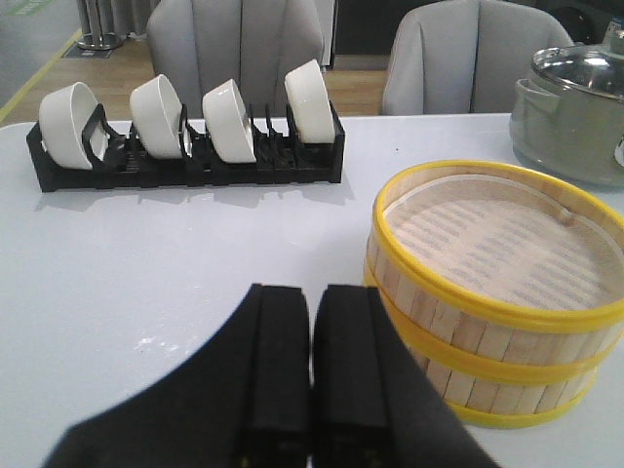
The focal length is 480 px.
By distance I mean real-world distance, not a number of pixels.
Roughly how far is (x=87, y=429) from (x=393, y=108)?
951mm

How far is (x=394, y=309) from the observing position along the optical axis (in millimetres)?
395

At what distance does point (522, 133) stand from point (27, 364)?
2.353ft

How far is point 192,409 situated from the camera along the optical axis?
0.226 feet

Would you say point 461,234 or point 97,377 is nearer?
point 97,377

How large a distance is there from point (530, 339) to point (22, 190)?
0.624 meters

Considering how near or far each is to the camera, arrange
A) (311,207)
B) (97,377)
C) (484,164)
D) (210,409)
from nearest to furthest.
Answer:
(210,409) → (97,377) → (484,164) → (311,207)

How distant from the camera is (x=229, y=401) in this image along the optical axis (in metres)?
0.071

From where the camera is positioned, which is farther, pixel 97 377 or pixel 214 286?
pixel 214 286

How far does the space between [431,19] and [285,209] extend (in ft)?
2.135

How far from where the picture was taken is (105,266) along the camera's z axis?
0.524 meters

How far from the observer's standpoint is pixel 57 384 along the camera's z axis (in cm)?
40.1

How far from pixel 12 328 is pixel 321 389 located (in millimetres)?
468

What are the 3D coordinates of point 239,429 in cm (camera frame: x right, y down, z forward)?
(-1.0, 3.0, 6.7)

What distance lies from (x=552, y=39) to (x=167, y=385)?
117.4 centimetres

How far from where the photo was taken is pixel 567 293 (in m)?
0.392

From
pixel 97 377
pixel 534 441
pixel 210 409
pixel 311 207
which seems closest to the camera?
pixel 210 409

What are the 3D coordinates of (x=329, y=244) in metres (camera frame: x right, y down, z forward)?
(0.020, 0.039, 0.578)

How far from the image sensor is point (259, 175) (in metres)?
0.671

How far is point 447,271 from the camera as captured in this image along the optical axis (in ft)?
1.334

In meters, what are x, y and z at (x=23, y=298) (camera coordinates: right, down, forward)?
(-0.286, 0.086, 0.478)

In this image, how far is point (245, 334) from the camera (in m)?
0.090

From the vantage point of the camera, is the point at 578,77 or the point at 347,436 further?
the point at 578,77
